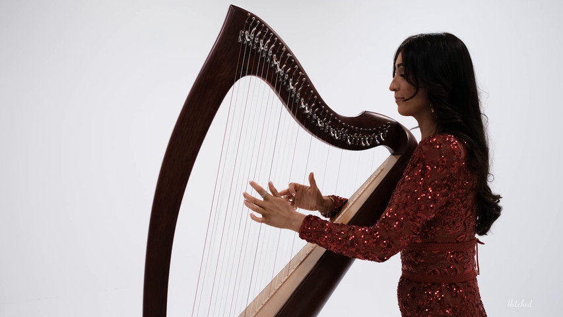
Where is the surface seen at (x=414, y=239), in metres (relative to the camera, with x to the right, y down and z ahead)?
(0.34, 0.21, 1.22)

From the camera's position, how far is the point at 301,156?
11.5ft

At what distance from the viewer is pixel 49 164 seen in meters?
3.14

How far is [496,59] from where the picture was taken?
3.38m

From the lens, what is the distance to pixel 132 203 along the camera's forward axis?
3.44 meters

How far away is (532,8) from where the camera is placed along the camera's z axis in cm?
329

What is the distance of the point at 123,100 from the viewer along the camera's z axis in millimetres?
3352

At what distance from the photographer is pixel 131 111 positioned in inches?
133

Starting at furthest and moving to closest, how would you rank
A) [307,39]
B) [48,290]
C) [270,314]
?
[307,39], [48,290], [270,314]

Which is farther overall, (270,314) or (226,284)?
(226,284)

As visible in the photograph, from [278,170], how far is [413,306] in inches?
93.6

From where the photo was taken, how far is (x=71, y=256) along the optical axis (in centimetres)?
326

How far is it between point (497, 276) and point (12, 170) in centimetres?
338

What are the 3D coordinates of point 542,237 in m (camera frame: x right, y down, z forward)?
(1.82, 0.55, 3.31)

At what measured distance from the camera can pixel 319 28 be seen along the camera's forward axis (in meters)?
3.84

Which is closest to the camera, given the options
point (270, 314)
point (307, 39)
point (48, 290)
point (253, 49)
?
point (253, 49)

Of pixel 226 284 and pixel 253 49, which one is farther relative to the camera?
pixel 226 284

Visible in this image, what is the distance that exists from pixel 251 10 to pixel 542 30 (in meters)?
2.10

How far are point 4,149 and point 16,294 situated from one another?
0.93 meters

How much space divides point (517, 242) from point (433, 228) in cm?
248

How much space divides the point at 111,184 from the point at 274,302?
2235 millimetres

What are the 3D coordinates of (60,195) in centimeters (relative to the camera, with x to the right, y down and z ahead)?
(-149, 25, 320)

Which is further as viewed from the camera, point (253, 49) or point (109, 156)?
point (109, 156)
